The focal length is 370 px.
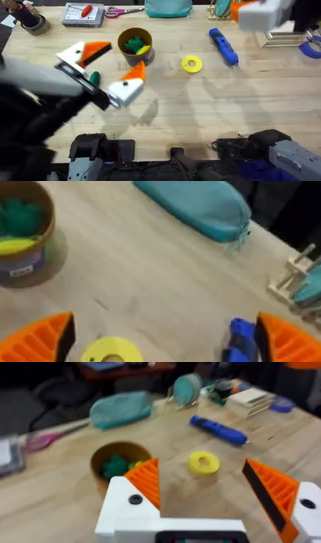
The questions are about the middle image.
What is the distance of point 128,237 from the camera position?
630 millimetres

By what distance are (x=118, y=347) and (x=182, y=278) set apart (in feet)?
0.547

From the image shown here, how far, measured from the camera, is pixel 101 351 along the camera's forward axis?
0.508 meters

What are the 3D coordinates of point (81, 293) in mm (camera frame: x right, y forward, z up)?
(-122, 562, -34)

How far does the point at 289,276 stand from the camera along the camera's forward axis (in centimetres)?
64.4

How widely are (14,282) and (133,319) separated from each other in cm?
18.4

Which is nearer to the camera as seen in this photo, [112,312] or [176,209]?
[112,312]

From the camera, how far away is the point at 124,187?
0.682 metres

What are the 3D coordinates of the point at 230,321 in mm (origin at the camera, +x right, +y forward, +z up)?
(113, 589, -81)

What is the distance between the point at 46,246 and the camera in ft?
1.667

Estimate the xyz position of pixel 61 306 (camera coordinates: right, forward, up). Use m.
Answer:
(-0.149, 0.545, -0.053)

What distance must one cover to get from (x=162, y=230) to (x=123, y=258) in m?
0.093

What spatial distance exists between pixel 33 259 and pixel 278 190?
1.558m

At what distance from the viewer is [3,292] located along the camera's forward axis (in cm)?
53.9

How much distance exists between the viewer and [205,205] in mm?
626

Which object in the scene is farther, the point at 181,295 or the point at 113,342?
the point at 181,295

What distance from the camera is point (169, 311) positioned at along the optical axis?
0.577 m

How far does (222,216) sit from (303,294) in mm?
184

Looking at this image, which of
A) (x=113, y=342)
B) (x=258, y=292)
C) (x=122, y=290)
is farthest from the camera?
(x=258, y=292)

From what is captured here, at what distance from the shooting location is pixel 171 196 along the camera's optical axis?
64.8 cm

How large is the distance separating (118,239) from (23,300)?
18.5cm

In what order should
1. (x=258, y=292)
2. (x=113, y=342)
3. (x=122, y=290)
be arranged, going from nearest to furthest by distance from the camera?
(x=113, y=342) → (x=122, y=290) → (x=258, y=292)

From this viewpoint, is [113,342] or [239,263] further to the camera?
[239,263]
